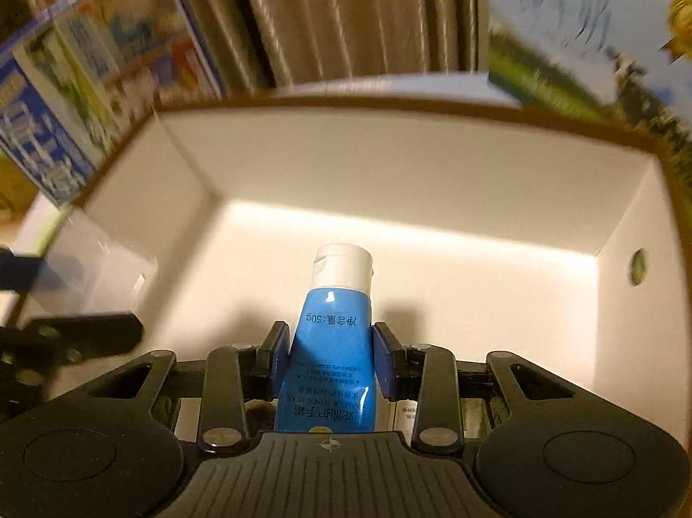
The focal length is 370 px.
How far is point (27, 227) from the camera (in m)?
0.405
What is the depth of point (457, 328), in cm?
22.4
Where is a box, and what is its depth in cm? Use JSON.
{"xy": [504, 227], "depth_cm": 23.3}
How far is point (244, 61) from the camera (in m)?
1.250
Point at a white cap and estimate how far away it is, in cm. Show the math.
Position in the image: (340, 265)
Endpoints: (313, 264), (372, 271)
Size in the image = √((372 − 313)² + (271 − 264)²) = 59 px
Actual size ≈ 2.5 cm
Depth = focal length × actual size / size in the image = 370 × 2.5 / 59 = 15.7 cm
